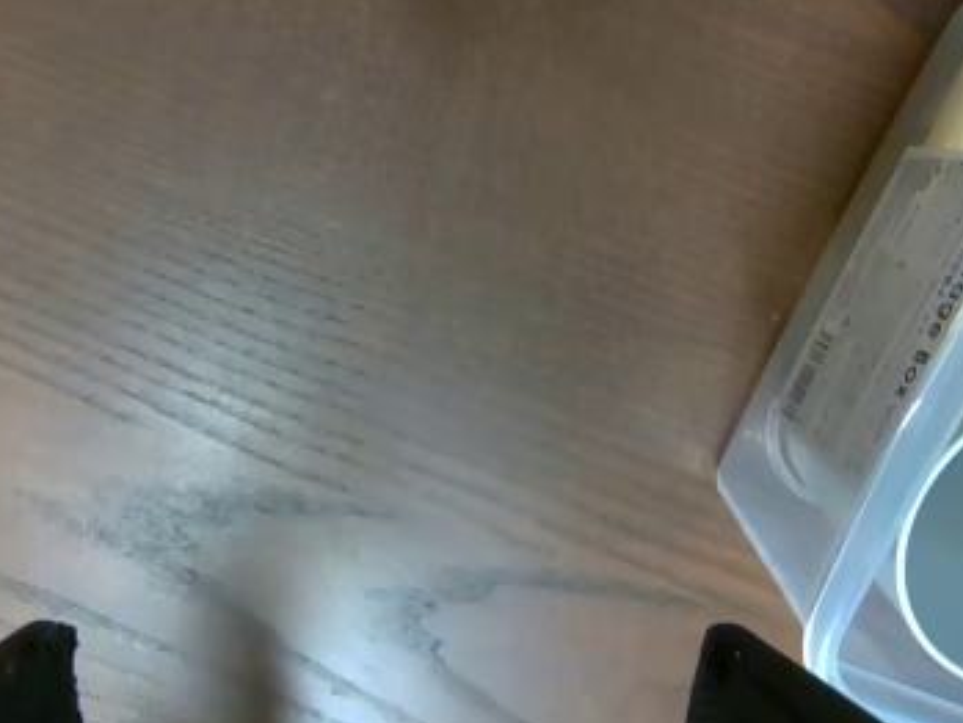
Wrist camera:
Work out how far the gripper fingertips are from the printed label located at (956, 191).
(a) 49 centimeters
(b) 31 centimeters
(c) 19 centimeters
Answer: (c) 19 centimeters
